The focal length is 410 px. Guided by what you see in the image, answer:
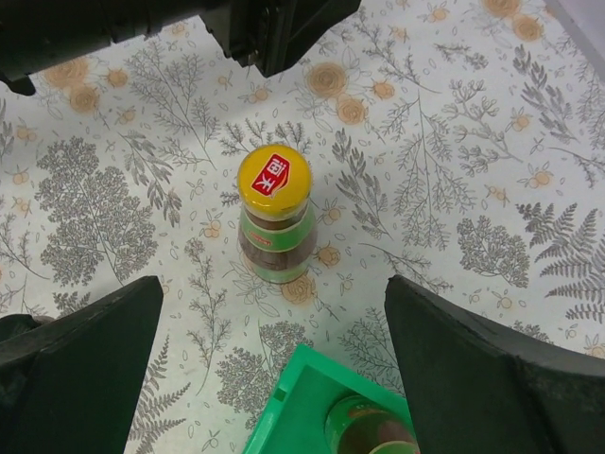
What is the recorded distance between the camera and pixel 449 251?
36.7cm

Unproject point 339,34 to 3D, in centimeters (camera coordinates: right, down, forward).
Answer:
(3.7, -19.5, 41.8)

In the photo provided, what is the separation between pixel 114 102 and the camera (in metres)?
0.391

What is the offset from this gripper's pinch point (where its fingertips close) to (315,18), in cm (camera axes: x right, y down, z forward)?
(1.9, -14.2, 9.2)

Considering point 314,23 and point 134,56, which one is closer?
point 314,23

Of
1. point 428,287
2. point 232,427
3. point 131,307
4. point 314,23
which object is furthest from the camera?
point 428,287

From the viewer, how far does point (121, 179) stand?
0.371 m

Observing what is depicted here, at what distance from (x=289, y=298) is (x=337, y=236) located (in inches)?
2.71

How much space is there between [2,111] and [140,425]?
0.330 meters

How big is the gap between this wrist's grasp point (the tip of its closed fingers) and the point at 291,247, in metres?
0.082

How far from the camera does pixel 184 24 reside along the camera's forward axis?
41.6 cm

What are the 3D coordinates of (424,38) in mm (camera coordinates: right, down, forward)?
(122, -189, 420)

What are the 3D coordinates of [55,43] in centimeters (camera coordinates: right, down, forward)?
(-10.4, -7.7, 16.4)

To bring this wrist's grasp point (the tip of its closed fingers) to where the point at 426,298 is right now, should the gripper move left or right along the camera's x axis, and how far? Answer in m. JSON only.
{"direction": "right", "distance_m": 0.045}

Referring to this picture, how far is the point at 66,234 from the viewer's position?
0.357 metres

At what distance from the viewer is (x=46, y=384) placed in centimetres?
7.2

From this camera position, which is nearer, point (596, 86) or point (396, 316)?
point (396, 316)

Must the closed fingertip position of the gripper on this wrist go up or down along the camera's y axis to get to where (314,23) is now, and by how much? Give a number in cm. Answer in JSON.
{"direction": "up", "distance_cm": 14.0}

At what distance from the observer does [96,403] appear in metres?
0.093

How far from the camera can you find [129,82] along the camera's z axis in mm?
397

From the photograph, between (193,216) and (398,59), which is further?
(398,59)

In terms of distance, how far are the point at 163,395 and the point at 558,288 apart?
1.135 feet

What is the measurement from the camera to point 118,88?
0.395 m

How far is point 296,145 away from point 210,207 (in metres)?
0.099

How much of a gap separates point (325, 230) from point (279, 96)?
0.141m

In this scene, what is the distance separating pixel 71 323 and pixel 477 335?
0.091 metres

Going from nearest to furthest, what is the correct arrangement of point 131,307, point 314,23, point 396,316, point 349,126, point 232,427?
point 131,307, point 396,316, point 314,23, point 232,427, point 349,126
